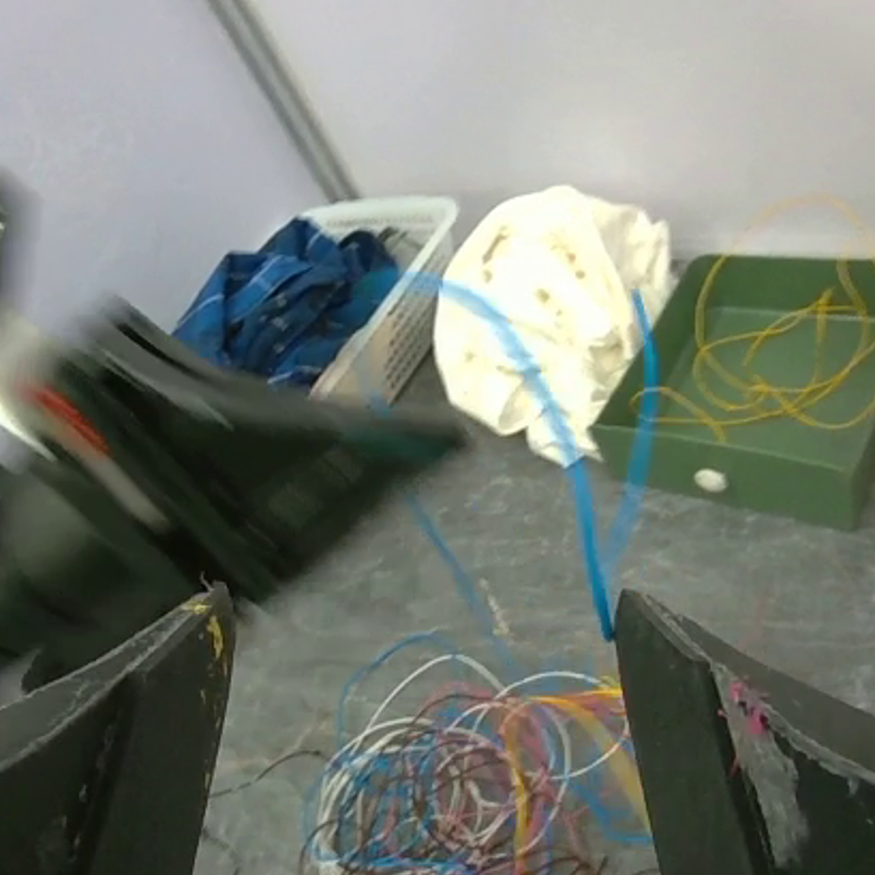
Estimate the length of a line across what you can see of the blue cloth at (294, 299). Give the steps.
Actual span ≈ 13.2 cm
Edge pixels: (232, 254), (348, 338)
Apparent span = √((348 - 232)² + (338 - 254)²) = 143 px
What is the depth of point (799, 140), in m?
0.66
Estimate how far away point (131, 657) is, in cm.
11.0
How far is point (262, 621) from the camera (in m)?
0.74
